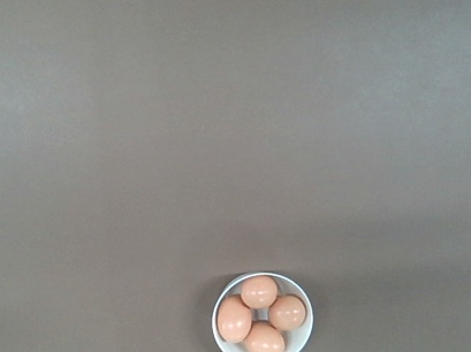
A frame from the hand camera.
Query: Tell me how far into the scene the bowl sits, measured from the camera. Answer in m.
Result: The depth is 0.528 meters.
Query: What gripper opening do I need for the egg @ x=235, y=314? Answer in m.
Result: The egg @ x=235, y=314: about 0.040 meters.
Query: How much distance lies between the bowl @ x=296, y=337 and the egg @ x=235, y=314, point to point? Answer in m.
Result: Around 0.080 meters, point to point.
Query: The egg @ x=235, y=314 — depth? Answer in m.
Result: That's 0.520 meters.
